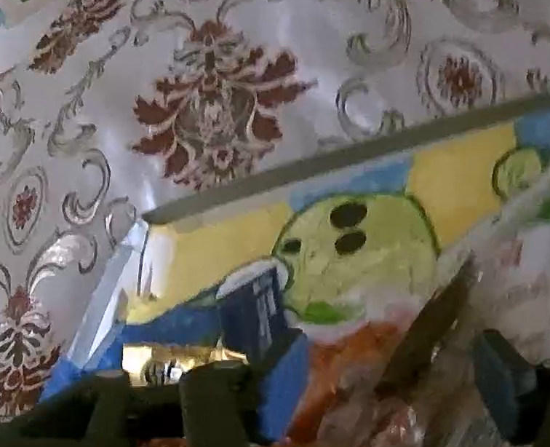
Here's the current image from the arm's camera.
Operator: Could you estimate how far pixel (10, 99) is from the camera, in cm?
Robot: 64.0 centimetres.
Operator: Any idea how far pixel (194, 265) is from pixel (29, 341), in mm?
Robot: 156 millimetres.
